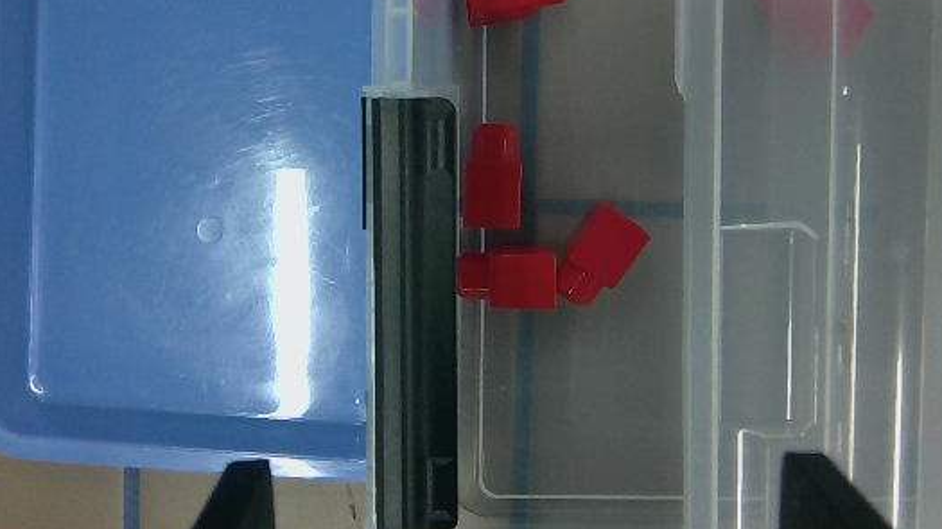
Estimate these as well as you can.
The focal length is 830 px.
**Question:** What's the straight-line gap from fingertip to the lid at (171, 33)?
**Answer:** 0.391 m

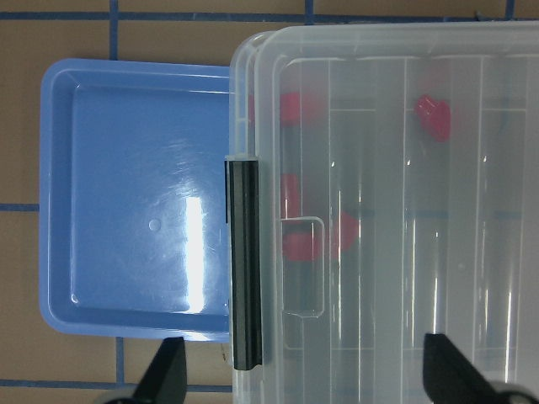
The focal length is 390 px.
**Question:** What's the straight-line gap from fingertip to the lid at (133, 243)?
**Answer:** 0.376 m

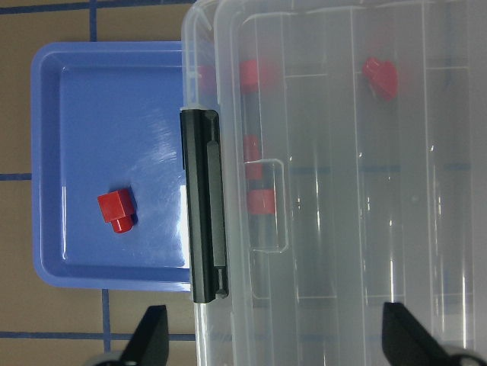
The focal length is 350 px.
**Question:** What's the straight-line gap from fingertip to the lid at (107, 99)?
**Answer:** 0.423 m

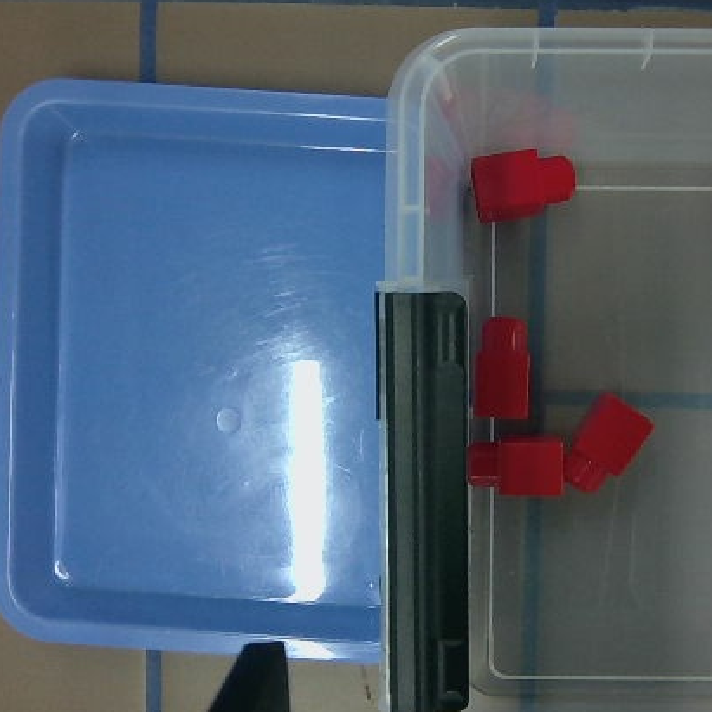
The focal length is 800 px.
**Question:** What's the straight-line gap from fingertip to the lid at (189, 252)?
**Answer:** 0.388 m

